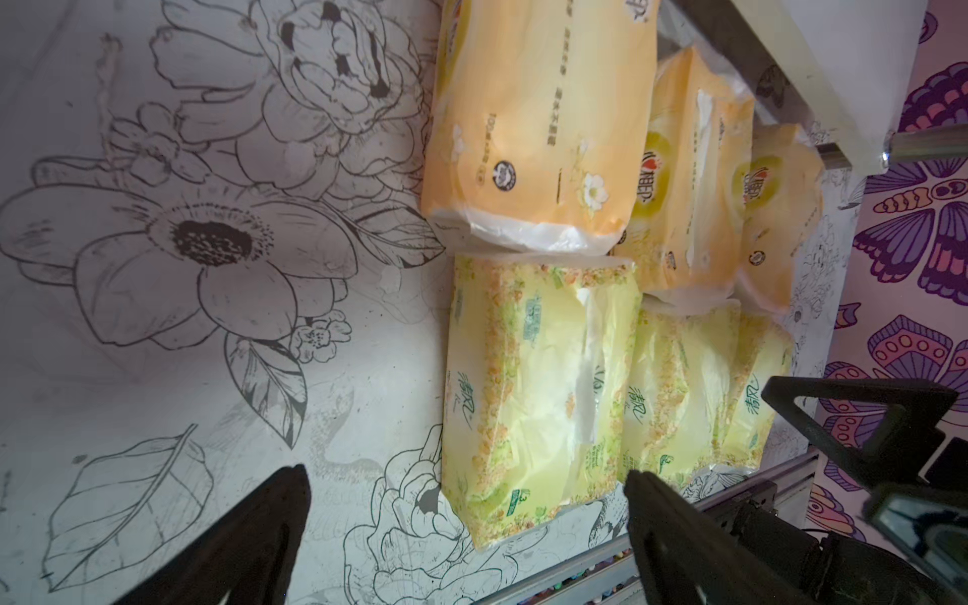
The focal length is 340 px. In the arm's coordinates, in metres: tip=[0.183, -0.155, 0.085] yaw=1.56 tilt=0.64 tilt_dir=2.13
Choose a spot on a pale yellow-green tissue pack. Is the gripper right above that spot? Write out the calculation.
Pale yellow-green tissue pack: at (542, 313)
Where the gripper would land: (382, 389)
Error right in the image ≈ 0.057 m
Error up in the image ≈ 0.036 m
Image right, in the arm's axes = (cos(yaw), sin(yaw)) = (cos(1.56), sin(1.56)) = (0.011, 1.000)
Image up, in the arm's axes = (-sin(yaw), cos(yaw)) = (-1.000, 0.011)
Move = error right × image right + error up × image up = 0.057 × (0.011, 1.000) + 0.036 × (-1.000, 0.011) = (-0.035, 0.057) m
New position = tip + move = (0.183, -0.155) + (-0.035, 0.057) = (0.148, -0.098) m
Distance to move = √((-0.035)² + 0.057²) = 0.067 m
Lined up (within 0.02 m)? 0.067 ≥ 0.02, so no
